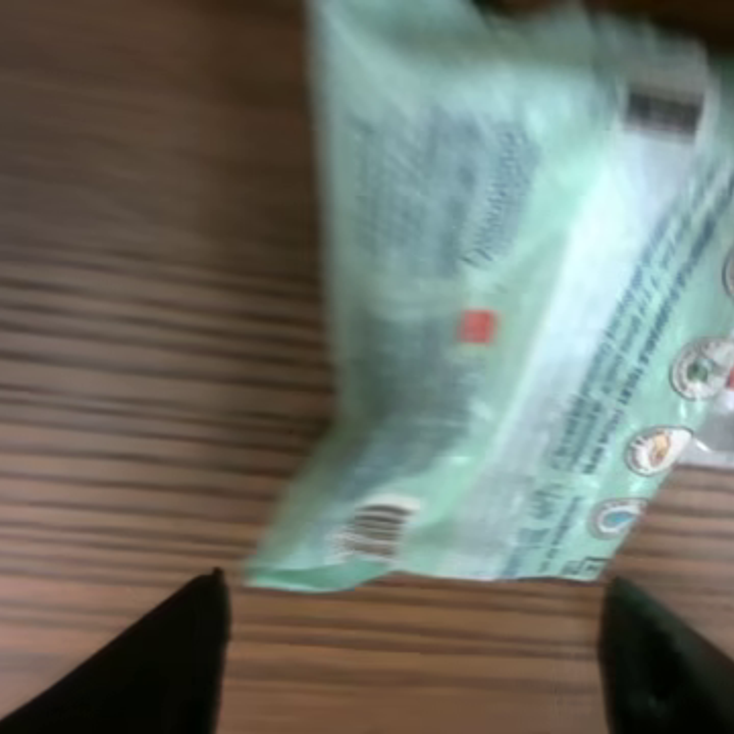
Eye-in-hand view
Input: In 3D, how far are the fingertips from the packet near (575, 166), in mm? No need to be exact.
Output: 65
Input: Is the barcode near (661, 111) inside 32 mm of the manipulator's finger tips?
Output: No
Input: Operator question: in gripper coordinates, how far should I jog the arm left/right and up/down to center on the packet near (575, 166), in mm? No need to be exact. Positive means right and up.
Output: [21, 59]
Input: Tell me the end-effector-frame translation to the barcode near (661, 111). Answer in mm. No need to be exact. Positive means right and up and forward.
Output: [31, 66, 16]
